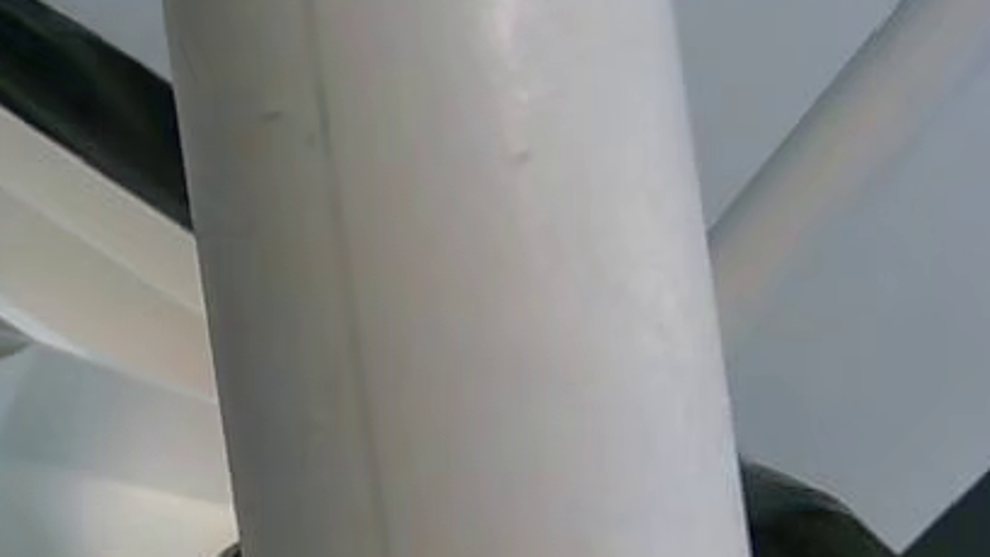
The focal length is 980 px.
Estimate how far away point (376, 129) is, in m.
0.058
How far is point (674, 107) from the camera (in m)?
0.064
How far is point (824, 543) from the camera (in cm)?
6.7
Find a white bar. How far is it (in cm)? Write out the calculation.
Pixel: (456, 277)
Opposite edges: (233, 463), (725, 395)
Size in the image = sqrt((725 - 233)^2 + (463 - 395)^2) = 497 px
Actual size ≈ 3.2 cm
Distance from the camera = focal length * actual size / size in the image = 980 * 3.2 / 497 = 6.3 cm
